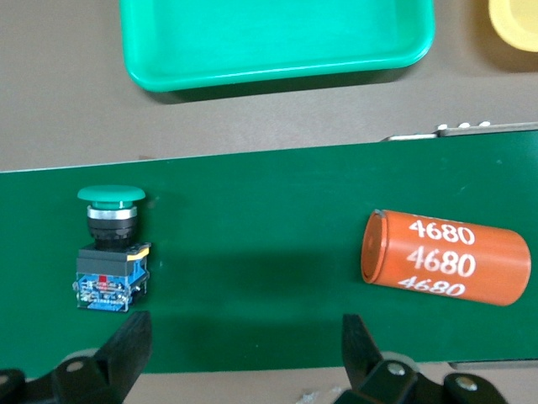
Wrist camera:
Along the image's horizontal axis, which side of the jaws does the orange cylinder at (446, 257) fall on?
right
hey, in this photo is the orange cylinder at (446, 257) on the left or right side of the green button at (113, 247)?
right
Advancing 1 in: do the gripper fingertips stop short of the green button at (113, 247)?
yes
